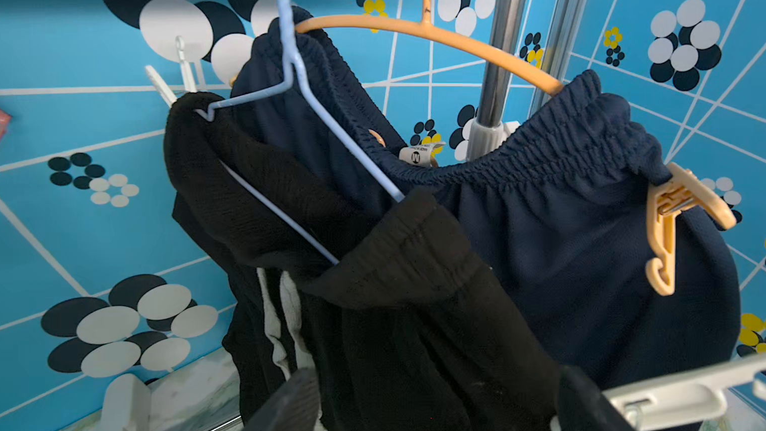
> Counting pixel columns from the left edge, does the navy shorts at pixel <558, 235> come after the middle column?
yes
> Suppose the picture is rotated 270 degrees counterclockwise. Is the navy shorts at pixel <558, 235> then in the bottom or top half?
bottom
